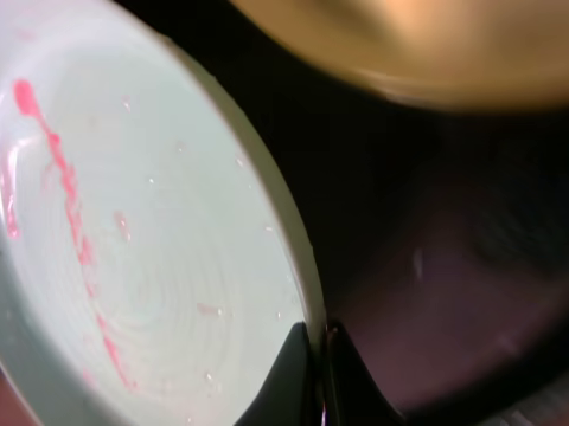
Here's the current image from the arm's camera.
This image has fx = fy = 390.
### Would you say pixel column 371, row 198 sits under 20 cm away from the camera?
Yes

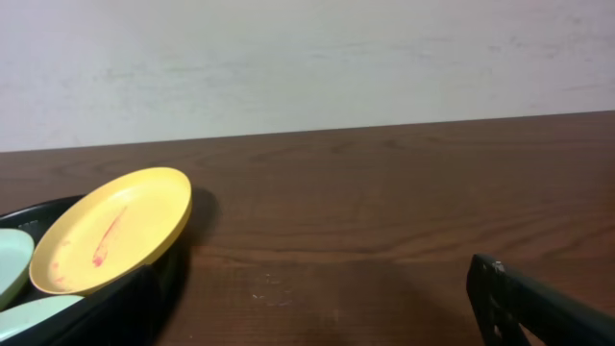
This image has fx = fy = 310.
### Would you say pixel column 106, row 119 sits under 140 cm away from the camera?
Yes

